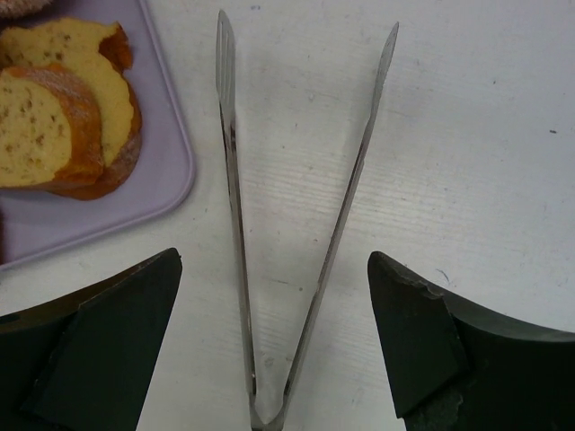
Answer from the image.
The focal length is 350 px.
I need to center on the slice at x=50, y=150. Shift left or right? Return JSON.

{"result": "left"}

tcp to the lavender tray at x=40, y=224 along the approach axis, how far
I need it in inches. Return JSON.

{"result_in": 2.9}

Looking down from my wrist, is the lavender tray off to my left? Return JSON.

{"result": true}

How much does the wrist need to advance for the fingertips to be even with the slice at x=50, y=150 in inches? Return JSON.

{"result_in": 2.9}

